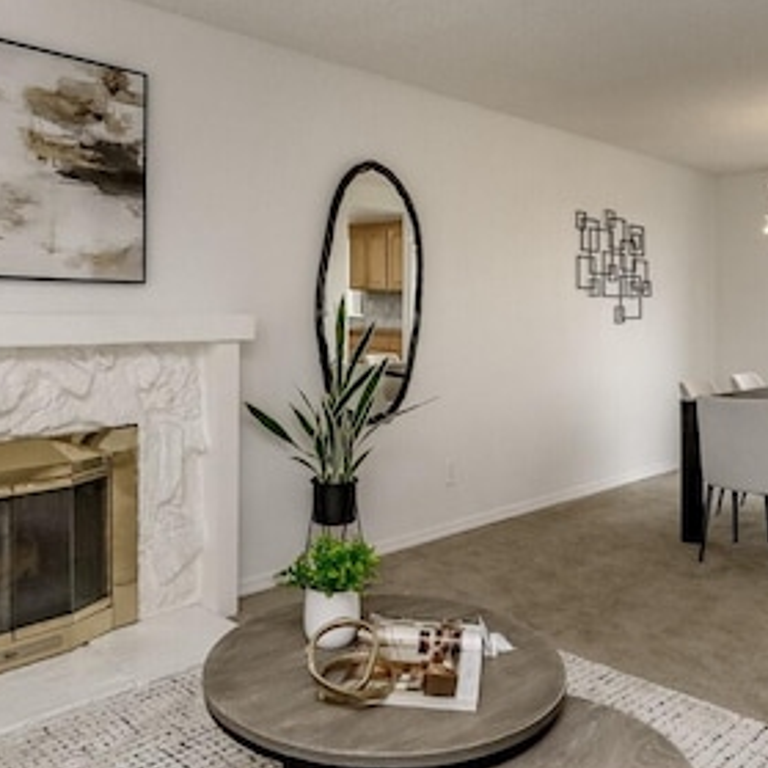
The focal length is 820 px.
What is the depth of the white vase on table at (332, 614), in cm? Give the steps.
Endpoints: (302, 617), (361, 617)
Real size ≈ 14.7 cm
Size in pixels = 361 - 302 = 59 px
Distance from the camera = focal length · real size / size in pixels = 820 · 14.7 / 59 = 204.3 cm
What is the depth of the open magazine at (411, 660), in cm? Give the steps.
Endpoints: (378, 653), (486, 653)
Real size ≈ 25.0 cm
Size in pixels = 486 - 378 = 108 px
Distance from the camera = focal length · real size / size in pixels = 820 · 25.0 / 108 = 189.8 cm
